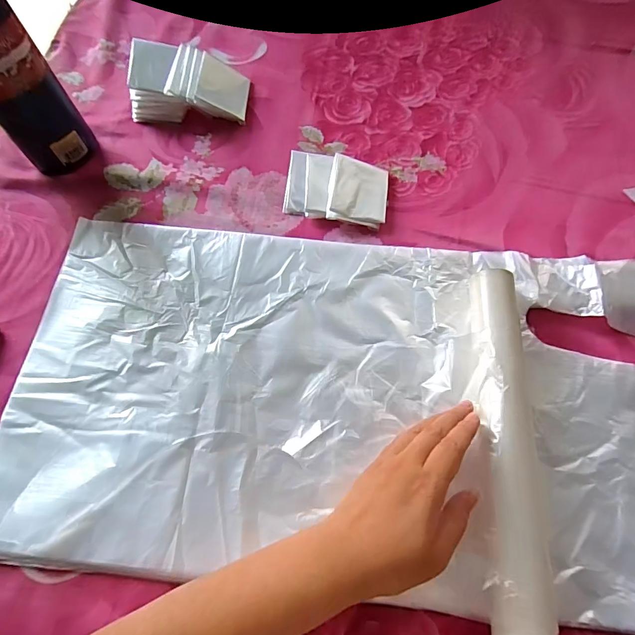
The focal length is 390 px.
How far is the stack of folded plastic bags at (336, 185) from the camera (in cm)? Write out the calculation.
Endpoints: (287, 179), (387, 196)
True size ≈ 11.3 cm
Size in pixels = sqrt((387 - 287)^2 + (196 - 179)^2) = 101 px
Depth = focal length * true size / size in pixels = 390 * 11.3 / 101 = 43.6 cm
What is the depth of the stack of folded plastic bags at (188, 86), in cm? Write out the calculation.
Endpoints: (126, 82), (250, 82)
True size ≈ 15.5 cm
Size in pixels = 250 - 126 = 124 px
Depth = focal length * true size / size in pixels = 390 * 15.5 / 124 = 48.8 cm
